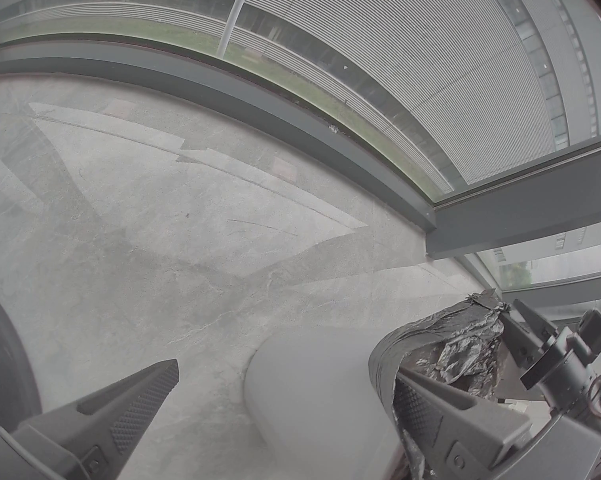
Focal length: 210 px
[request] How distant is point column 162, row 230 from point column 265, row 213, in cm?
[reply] 15.6 centimetres
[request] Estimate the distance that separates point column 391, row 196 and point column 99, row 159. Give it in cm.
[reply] 57.9 centimetres
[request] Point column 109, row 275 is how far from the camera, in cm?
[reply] 18.4 centimetres
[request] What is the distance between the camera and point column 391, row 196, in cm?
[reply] 49.0 centimetres
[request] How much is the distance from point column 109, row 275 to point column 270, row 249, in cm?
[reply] 22.8 centimetres
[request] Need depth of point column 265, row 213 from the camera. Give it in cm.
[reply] 32.2 centimetres
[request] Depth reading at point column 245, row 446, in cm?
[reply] 20.9 centimetres
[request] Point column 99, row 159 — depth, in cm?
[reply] 19.5 centimetres
